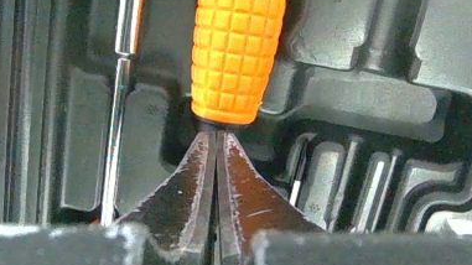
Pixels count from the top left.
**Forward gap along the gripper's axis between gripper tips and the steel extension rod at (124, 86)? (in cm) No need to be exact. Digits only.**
3

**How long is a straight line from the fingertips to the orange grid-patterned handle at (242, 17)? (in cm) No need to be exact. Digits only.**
4

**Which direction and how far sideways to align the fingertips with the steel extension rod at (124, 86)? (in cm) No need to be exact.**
left 4

